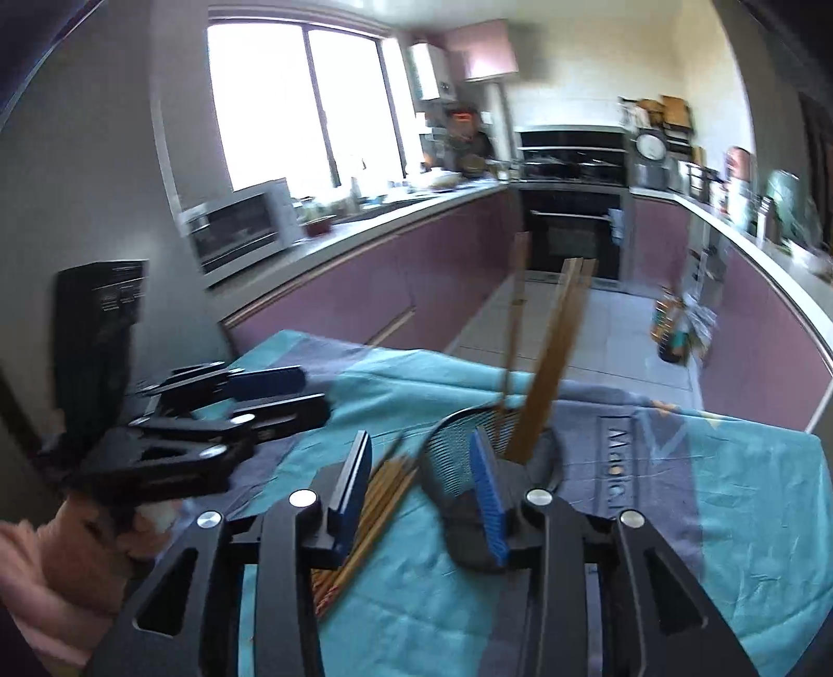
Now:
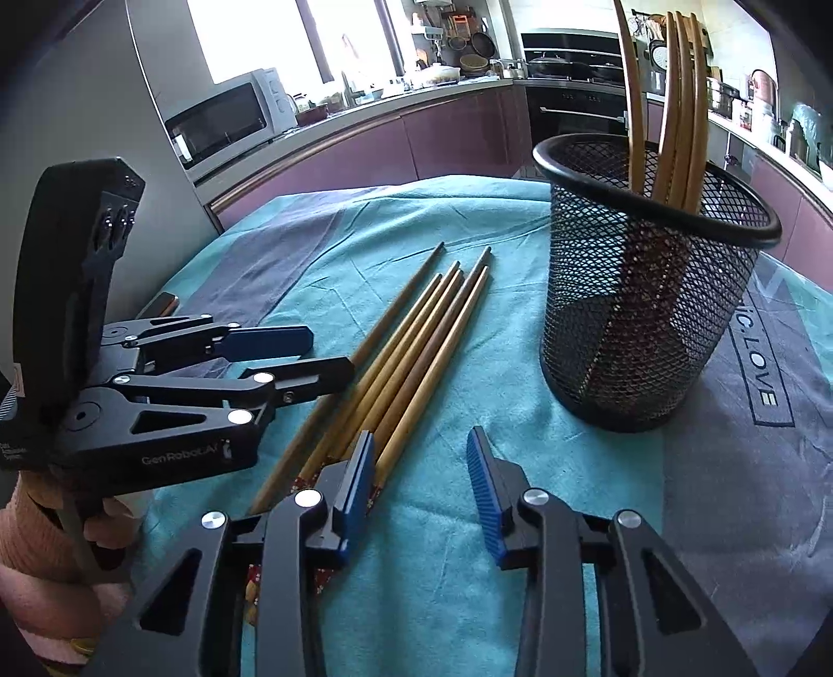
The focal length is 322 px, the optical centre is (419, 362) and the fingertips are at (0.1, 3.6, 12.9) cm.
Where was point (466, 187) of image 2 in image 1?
[425, 370]
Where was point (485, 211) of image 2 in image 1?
[432, 401]
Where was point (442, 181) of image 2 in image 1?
[410, 359]
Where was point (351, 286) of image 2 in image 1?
[334, 456]
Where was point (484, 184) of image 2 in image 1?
[439, 368]
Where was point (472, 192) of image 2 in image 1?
[429, 378]
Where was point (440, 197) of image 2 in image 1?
[406, 379]
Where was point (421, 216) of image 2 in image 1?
[390, 399]
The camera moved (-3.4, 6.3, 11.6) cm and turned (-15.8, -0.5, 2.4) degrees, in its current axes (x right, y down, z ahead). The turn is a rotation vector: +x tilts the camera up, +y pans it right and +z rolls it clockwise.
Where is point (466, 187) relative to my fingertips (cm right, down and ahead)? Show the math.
In image 1: (425, 370)
Lens distortion: too large to triangulate
Depth by eye: about 26.6 cm
Right of the camera: about 4.4 cm
Down from the camera: about -16.3 cm
Offset = (right, down, depth) - fingertips = (4.4, -16.3, 26.6) - (0.1, 3.6, 12.9) = (4.3, -19.9, 13.7) cm
Is that point where the fingertips would close? no
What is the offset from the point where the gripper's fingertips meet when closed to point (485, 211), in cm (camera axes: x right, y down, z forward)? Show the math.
In image 1: (432, 401)
Lens distortion: too large to triangulate
Depth by eye: about 23.1 cm
Right of the camera: about 5.3 cm
Down from the camera: about -12.0 cm
Offset = (right, down, depth) - fingertips = (5.3, -12.0, 23.1) - (0.1, 3.6, 12.9) = (5.2, -15.6, 10.2) cm
Is that point where the fingertips would close? no
